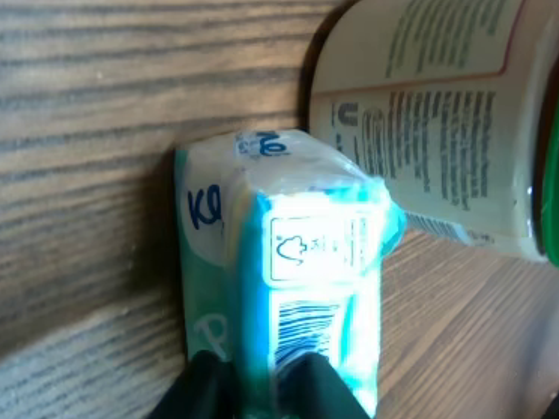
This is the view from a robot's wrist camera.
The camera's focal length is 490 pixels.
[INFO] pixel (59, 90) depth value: 9 cm.
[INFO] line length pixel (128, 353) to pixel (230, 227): 5 cm.
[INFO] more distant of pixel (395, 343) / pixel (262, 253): Pixel (395, 343).
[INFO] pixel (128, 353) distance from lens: 11 cm.
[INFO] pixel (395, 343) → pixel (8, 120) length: 17 cm.
